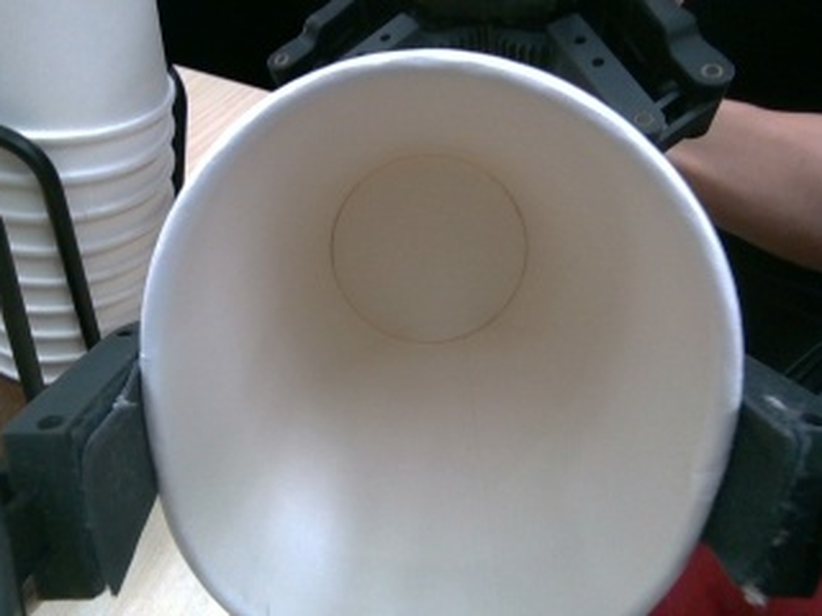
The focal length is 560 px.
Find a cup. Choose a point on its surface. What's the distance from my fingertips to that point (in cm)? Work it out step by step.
Where the fingertips would meet: at (397, 339), depth ≈ 11.2 cm
Cup: at (432, 358), depth ≈ 16.4 cm
Forward = object depth - fingertip depth = 16.4 - 11.2 = 5.2 cm
Right of the fingertips ≈ 1.5 cm
Down from the fingertips ≈ 0.8 cm
Straight-line distance = √(forward² + right² + down²) = √(5.2² + 1.5² + 0.8²) = 5.5 cm
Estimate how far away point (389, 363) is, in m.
0.161
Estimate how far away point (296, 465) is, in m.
0.104
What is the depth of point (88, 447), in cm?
6.4
